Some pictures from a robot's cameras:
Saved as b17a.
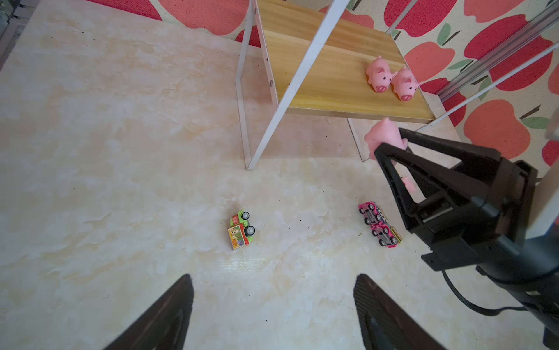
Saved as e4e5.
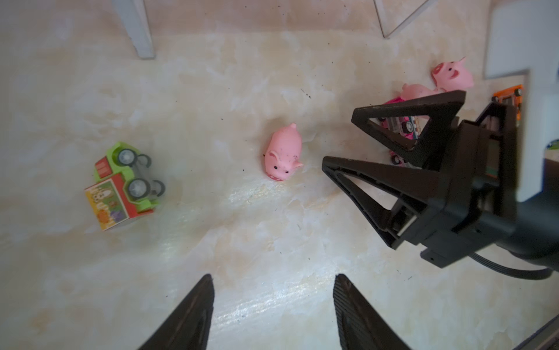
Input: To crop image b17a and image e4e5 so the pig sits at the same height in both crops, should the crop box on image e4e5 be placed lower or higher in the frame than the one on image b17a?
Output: Lower.
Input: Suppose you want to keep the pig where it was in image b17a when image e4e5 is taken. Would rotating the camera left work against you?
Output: No.
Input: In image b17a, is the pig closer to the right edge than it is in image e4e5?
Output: Yes.
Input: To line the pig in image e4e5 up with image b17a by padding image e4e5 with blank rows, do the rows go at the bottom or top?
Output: Bottom.
